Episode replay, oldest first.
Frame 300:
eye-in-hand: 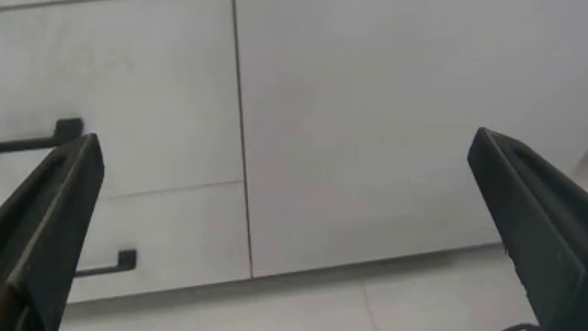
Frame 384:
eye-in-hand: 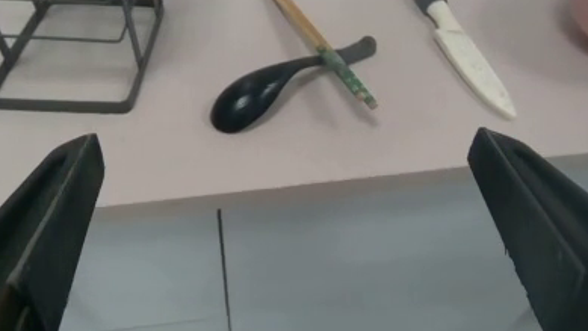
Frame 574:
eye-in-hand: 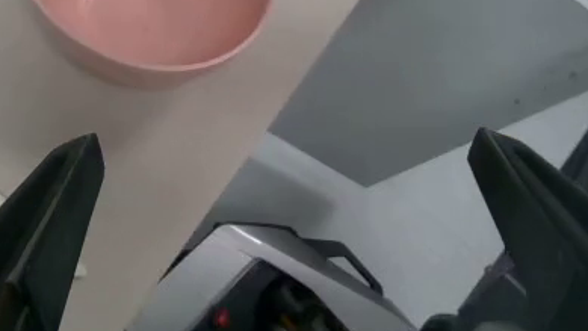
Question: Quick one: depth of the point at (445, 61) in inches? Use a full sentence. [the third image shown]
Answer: The point at (445, 61) appears at a camera distance of 32.0 inches.

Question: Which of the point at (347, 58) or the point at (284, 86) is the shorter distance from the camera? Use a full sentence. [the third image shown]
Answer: Depth-wise, of the point at (347, 58) and the point at (284, 86), the nearer is the point at (284, 86).

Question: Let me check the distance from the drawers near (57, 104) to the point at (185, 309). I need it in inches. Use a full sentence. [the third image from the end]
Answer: The straight-line distance between the drawers near (57, 104) and the point at (185, 309) is 18.2 inches.

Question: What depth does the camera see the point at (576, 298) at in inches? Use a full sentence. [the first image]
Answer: The camera depth at the point at (576, 298) is 3.6 inches.

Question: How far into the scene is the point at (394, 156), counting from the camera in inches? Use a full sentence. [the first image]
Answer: From where the picture was taken, the point at (394, 156) is about 21.4 inches away.

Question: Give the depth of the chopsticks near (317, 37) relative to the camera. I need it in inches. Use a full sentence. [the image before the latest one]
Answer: The chopsticks near (317, 37) appear at a camera distance of 16.9 inches.

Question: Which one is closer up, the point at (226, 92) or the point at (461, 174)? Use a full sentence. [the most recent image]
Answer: Of the point at (226, 92) and the point at (461, 174), the lower depth value goes to the point at (226, 92).

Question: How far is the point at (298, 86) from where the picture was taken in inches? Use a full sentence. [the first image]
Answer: The estimated depth of the point at (298, 86) from the camera is 17.2 inches.

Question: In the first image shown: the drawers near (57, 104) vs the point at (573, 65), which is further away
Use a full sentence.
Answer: From the camera's viewpoint, the farther of the drawers near (57, 104) and the point at (573, 65) is the point at (573, 65).

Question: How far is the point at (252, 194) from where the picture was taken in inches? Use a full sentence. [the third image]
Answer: Relative to the camera, the point at (252, 194) sits at a depth of 46.7 inches.

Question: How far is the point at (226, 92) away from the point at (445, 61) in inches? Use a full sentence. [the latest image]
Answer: Going straight from the point at (226, 92) to the point at (445, 61) covers 21.3 inches.

